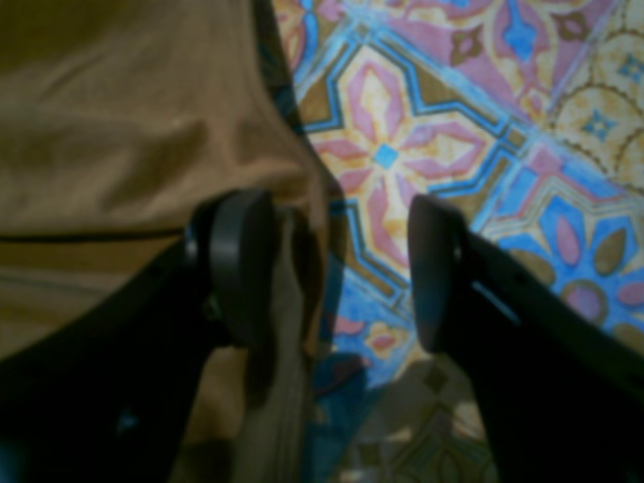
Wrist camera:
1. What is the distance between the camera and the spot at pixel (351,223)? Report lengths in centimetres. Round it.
It's about 14 cm away.
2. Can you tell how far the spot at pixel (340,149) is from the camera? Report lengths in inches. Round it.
It's about 5 in away.
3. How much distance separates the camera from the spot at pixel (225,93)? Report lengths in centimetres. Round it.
That's 12 cm.
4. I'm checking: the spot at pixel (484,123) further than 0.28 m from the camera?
no
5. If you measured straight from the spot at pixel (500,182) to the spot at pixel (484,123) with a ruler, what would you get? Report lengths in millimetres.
I'd say 24 mm.
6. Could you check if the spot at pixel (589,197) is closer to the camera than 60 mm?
no
